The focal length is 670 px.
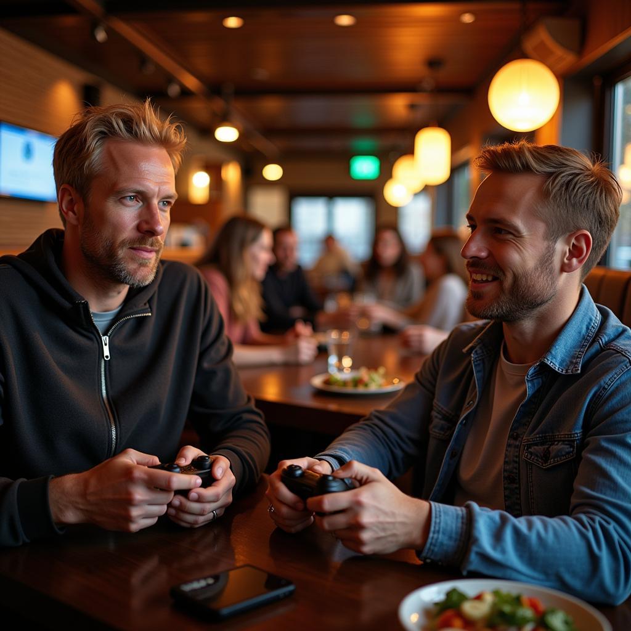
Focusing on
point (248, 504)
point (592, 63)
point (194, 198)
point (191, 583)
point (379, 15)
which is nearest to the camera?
point (191, 583)

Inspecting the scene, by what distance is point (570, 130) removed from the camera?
430cm

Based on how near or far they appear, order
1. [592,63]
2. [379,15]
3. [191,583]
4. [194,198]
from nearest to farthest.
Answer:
1. [191,583]
2. [592,63]
3. [379,15]
4. [194,198]

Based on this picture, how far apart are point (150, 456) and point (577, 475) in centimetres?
75

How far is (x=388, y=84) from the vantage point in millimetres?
7355

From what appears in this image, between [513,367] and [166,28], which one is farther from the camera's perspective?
[166,28]

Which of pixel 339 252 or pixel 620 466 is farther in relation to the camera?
pixel 339 252

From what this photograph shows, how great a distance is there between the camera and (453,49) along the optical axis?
19.4ft

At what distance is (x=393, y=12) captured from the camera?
477 cm

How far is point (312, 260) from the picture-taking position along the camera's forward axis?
14289 millimetres

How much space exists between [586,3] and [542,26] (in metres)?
0.28

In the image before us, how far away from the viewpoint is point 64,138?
5.32ft

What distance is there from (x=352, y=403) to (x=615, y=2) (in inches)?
110

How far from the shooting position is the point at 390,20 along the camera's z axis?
201 inches

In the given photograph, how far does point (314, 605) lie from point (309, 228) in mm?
12975

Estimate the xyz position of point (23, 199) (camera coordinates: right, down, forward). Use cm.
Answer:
(-259, -103, 597)

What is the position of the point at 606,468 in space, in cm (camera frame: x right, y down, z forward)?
(47, 24, 108)

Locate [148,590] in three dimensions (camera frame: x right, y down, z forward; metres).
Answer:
(-0.24, 0.40, 0.98)

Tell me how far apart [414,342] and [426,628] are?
234 centimetres

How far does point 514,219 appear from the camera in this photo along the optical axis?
133cm

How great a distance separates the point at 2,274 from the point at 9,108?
497 cm

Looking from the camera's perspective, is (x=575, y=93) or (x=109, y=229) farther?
(x=575, y=93)

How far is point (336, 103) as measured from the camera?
27.5ft
